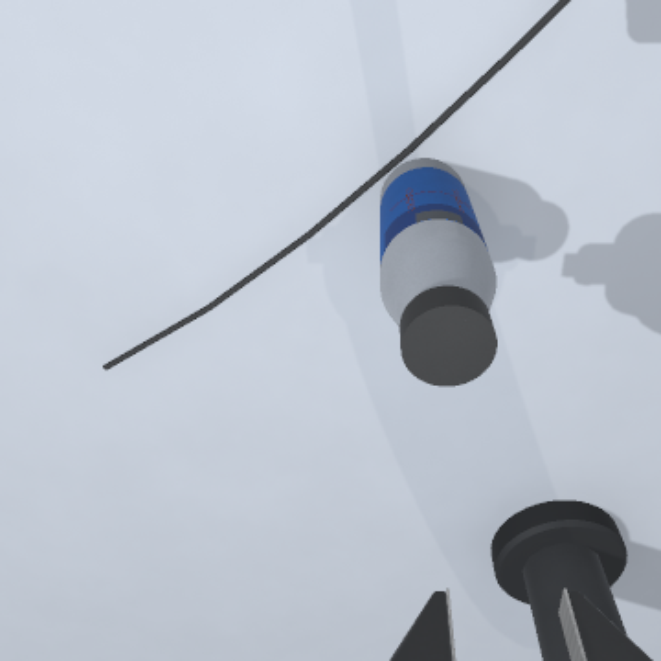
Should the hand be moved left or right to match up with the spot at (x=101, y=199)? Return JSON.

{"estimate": "left"}

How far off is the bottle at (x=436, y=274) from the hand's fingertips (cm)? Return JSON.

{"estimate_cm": 11.0}

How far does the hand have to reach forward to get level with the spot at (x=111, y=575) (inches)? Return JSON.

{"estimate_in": 8.7}

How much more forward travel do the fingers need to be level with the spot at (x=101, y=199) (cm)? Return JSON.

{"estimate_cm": 21.8}

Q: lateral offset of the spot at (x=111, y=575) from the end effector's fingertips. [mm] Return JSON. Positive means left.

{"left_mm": 223}

